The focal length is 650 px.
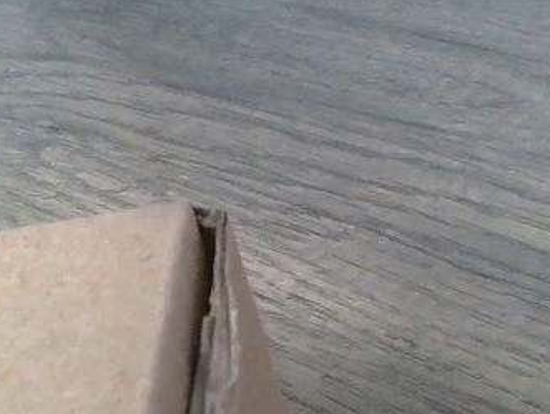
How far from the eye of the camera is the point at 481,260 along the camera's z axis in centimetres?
18.1

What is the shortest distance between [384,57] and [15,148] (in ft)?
0.483

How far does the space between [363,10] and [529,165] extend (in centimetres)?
11.3

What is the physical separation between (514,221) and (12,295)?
0.520 feet

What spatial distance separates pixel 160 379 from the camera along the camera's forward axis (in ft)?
0.174

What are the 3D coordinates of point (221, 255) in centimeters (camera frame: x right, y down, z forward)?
(-0.6, 0.5, 6.8)

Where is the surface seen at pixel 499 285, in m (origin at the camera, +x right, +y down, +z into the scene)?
(0.060, 0.021, 0.174)

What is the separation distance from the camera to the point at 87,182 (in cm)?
23.4

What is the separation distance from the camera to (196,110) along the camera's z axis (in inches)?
9.96

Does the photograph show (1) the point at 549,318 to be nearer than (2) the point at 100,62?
Yes

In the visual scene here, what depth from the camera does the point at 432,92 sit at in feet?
0.776

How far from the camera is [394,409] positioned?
0.504 feet

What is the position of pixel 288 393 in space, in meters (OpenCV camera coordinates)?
(0.003, 0.047, 0.160)

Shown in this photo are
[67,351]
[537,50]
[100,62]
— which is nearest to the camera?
[67,351]

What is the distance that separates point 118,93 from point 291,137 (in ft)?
0.268

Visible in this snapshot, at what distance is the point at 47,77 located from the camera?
288mm

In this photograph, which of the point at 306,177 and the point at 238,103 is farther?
the point at 238,103

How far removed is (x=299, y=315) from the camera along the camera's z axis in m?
0.178

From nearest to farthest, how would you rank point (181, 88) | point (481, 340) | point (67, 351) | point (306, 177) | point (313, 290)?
point (67, 351), point (481, 340), point (313, 290), point (306, 177), point (181, 88)

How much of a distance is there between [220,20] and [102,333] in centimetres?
25.8

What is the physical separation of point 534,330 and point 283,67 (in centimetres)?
14.6

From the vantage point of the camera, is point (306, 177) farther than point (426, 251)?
Yes

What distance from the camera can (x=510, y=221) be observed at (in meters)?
0.189
